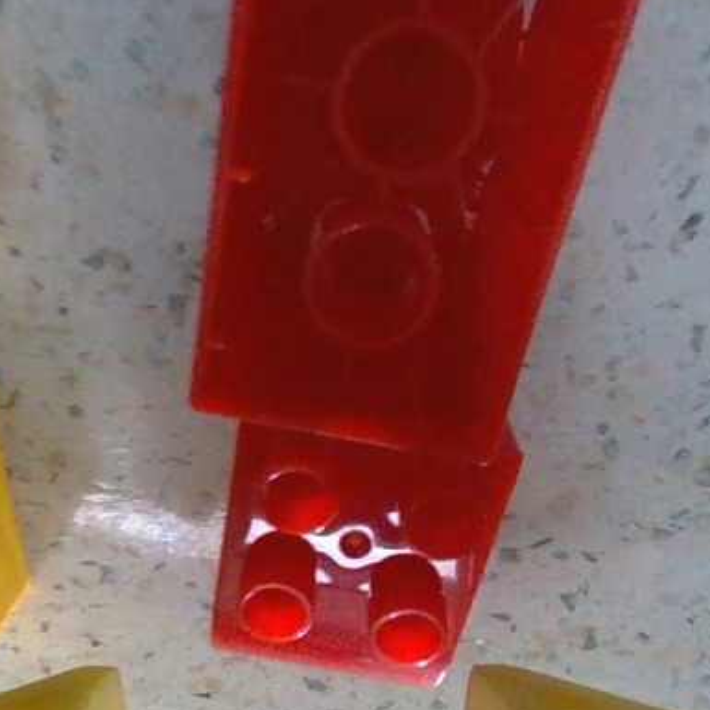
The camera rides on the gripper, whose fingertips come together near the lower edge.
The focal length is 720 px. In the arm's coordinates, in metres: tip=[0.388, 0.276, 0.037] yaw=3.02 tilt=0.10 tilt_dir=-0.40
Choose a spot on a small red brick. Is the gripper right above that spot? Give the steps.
Small red brick: pixel (364, 557)
Going straight down, the gripper lands at: (296, 679)
Gap right in the picture ≈ 0.008 m
Gap up in the picture ≈ 0.021 m
Picture right, in the arm's axes = (cos(yaw), sin(yaw)) = (cos(3.02), sin(3.02)) = (-0.993, 0.121)
Picture up, in the arm's axes = (-sin(yaw), cos(yaw)) = (-0.121, -0.993)
Move = gap right · picture right + gap up · picture up = 0.008 · (-0.993, 0.121) + 0.021 · (-0.121, -0.993) = (-0.010, -0.020) m
Goal = tip + move = (0.388, 0.276) + (-0.010, -0.020) = (0.378, 0.256) m
Length of the move = √((-0.010)² + (-0.020)²) = 0.022 m
Lined up (within 0.02 m)? 0.022 ≥ 0.02, so no
